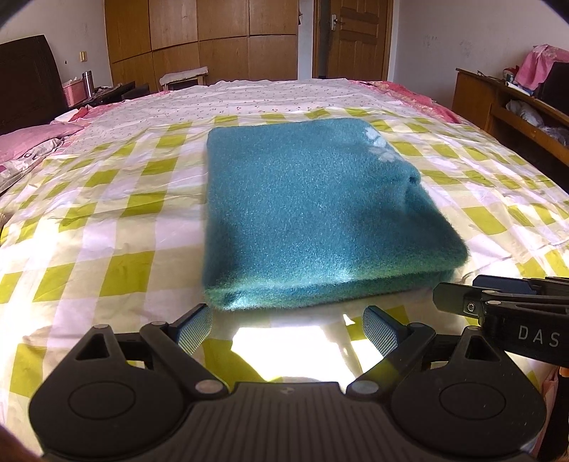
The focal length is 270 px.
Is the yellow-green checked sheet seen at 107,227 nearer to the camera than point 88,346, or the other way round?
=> point 88,346
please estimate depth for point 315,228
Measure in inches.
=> 8.5 inches
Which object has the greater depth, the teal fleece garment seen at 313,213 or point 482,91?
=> point 482,91
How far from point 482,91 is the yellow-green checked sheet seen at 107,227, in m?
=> 1.775 metres
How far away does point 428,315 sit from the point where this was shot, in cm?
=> 18.5 centimetres
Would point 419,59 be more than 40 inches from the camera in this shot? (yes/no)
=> yes
